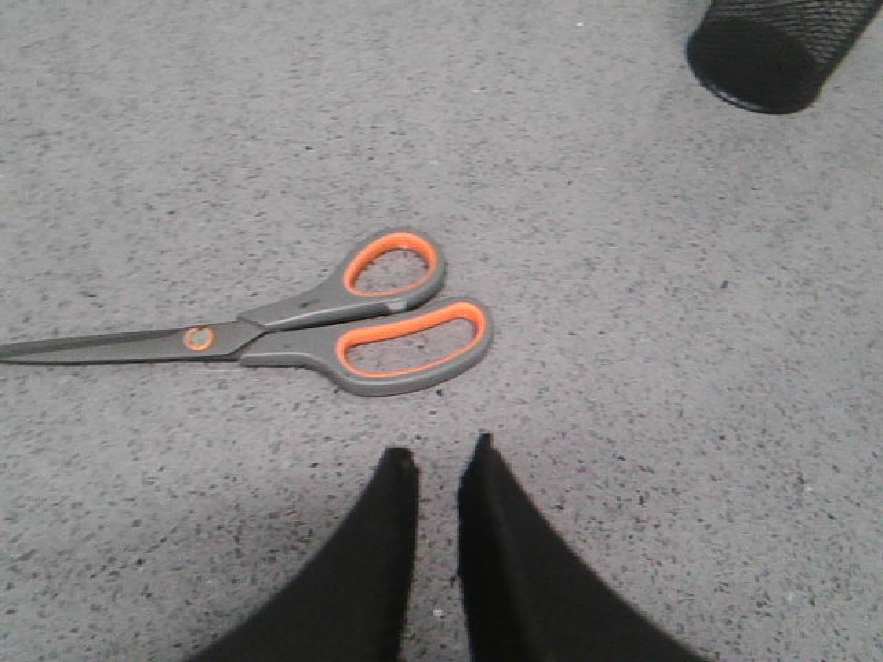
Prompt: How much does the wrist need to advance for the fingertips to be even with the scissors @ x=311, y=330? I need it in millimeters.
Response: 161 millimeters.

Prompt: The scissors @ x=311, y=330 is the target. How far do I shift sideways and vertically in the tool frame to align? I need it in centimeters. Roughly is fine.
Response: Left: 5 centimeters, down: 4 centimeters.

